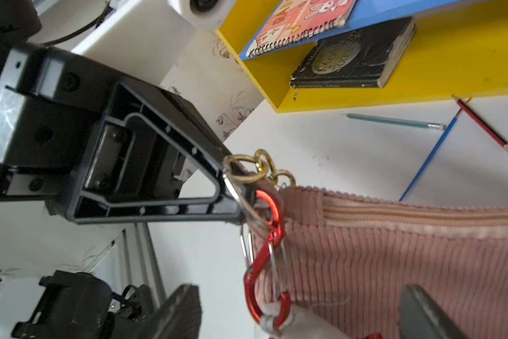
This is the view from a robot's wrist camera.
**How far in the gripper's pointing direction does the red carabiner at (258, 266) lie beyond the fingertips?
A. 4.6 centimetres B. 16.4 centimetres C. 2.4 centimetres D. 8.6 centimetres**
C.

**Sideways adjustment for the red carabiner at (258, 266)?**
left by 1.5 centimetres

